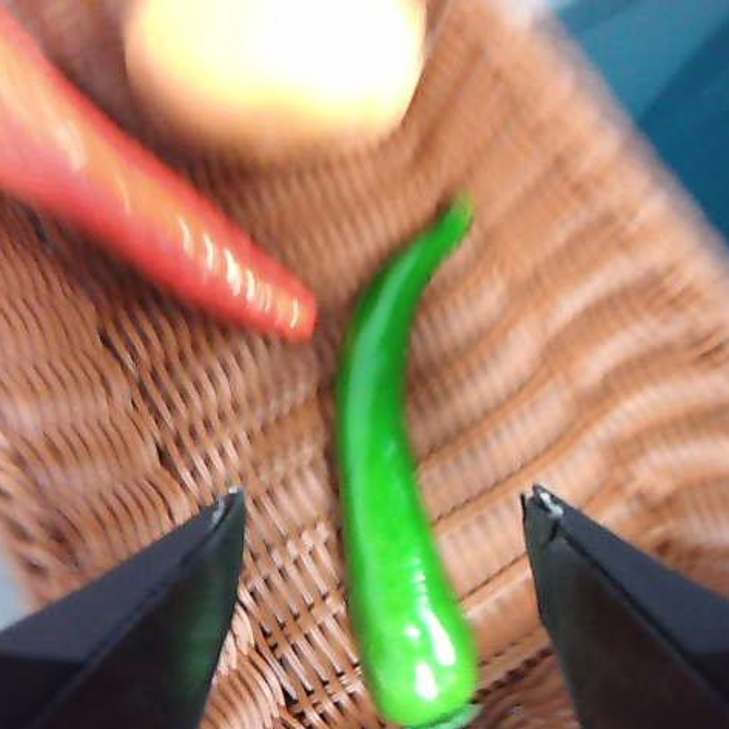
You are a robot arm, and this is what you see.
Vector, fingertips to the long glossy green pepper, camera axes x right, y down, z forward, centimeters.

[0.1, 1.3, 6.8]

